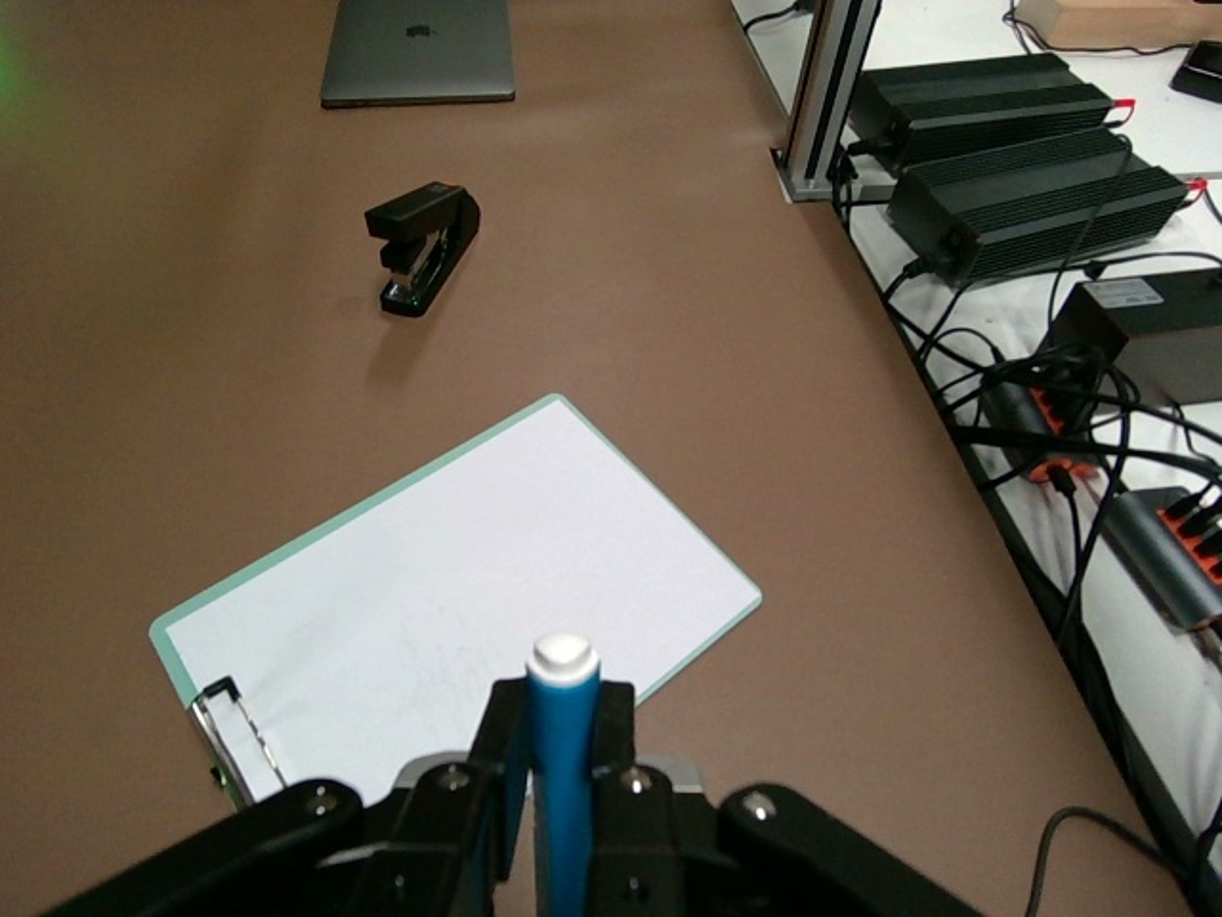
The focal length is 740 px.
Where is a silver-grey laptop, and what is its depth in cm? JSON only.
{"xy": [401, 52], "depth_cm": 86.4}
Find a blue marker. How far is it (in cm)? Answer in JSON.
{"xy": [562, 667], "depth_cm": 14.9}
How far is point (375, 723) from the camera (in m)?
0.410
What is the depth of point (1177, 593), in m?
0.473
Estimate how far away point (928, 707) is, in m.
0.432
